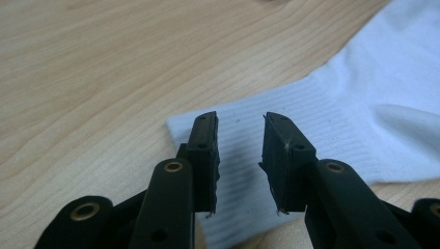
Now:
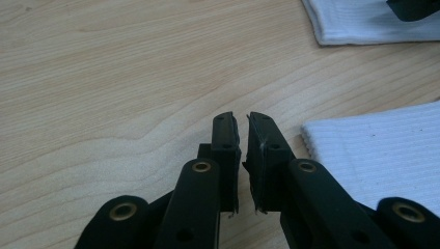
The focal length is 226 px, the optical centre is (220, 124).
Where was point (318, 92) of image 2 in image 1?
[192, 87]
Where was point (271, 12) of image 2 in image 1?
[152, 12]
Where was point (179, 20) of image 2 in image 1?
[54, 31]
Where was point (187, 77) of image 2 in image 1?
[60, 90]
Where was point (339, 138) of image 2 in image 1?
hidden
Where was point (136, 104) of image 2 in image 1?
[0, 127]
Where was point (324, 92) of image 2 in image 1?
[198, 86]
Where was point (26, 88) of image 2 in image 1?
out of view
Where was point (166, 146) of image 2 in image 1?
[32, 167]
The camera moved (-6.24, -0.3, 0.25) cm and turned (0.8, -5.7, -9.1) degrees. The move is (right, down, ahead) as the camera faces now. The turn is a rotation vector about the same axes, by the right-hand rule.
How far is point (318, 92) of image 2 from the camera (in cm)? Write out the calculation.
Match in image 1: (192, 87)
Lens distortion: small
Corrected for the turn = (192, 87) rotated by (-0.8, 5.7, 9.1) degrees = (220, 88)
Disparity in x = 220 - 318 = -98 px
Pixels from centre = 220 - 220 = 0 px
Depth = (focal length * move right - pixels from centre * move ahead) / disparity = (226 * (-6.24) - 0 * 0.25) / (-98) = (-1410.24 - 0) / (-98) = -1410.24 / (-98) = 14.4 cm
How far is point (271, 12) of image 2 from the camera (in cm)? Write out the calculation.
Match in image 1: (152, 12)
Lens distortion: small
Corrected for the turn = (152, 12) rotated by (-0.8, 5.7, 9.1) degrees = (194, 11)
Disparity in x = 194 - 271 = -77 px
Pixels from centre = 194 - 220 = -26 px
Depth = (focal length * move right - pixels from centre * move ahead) / disparity = (226 * (-6.24) - (-26) * 0.25) / (-77) = (-1410.24 - (-6.5)) / (-77) = -1403.74 / (-77) = 18.2 cm
